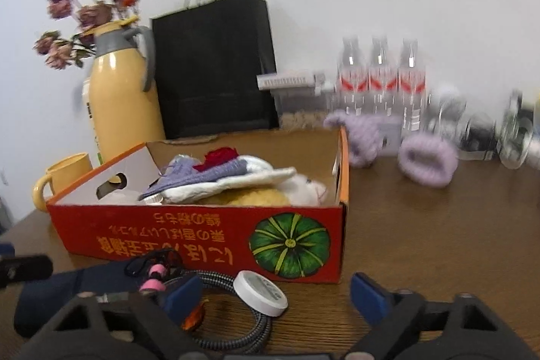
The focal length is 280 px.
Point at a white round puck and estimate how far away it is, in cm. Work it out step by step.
Position in the image: (257, 291)
Opposite edges: (235, 278), (285, 309)
Size in pixels = √((285 - 235)² + (309 - 278)²) = 59 px
Actual size ≈ 3.9 cm
Distance = focal length · actual size / size in pixels = 280 · 3.9 / 59 = 18.5 cm
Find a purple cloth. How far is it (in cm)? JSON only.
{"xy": [176, 169], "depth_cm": 31.9}
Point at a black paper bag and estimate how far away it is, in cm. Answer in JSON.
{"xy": [214, 47], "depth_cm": 48.2}
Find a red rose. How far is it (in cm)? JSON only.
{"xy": [220, 155], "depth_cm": 29.3}
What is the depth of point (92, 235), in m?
0.25
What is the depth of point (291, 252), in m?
0.20
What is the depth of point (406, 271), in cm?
21.8
